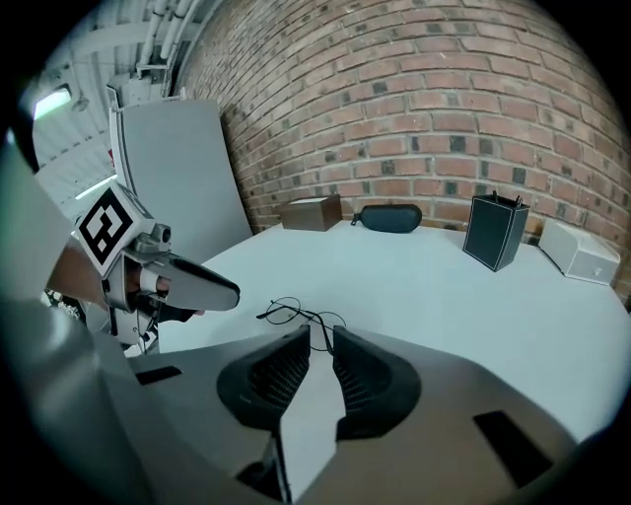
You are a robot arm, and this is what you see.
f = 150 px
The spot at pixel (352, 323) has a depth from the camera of eighteen centimetres.
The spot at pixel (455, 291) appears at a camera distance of eighteen centimetres.
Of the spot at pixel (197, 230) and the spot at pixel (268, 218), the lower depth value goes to the spot at pixel (197, 230).
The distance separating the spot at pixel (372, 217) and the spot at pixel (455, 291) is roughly twenty-six centimetres.
